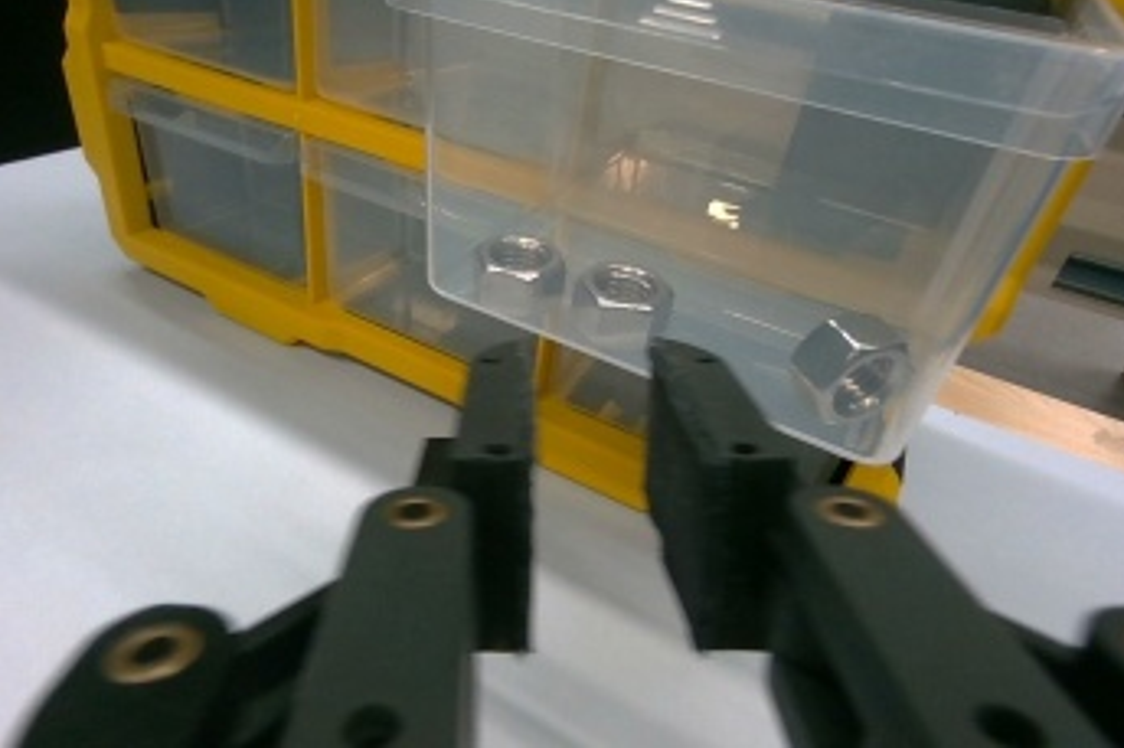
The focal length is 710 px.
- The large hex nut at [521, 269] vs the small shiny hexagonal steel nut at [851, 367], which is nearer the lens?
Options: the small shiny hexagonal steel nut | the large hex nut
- the small shiny hexagonal steel nut
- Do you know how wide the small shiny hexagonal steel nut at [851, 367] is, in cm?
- 2.1 cm
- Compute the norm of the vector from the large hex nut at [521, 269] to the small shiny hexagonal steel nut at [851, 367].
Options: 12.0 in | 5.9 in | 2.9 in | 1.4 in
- 2.9 in
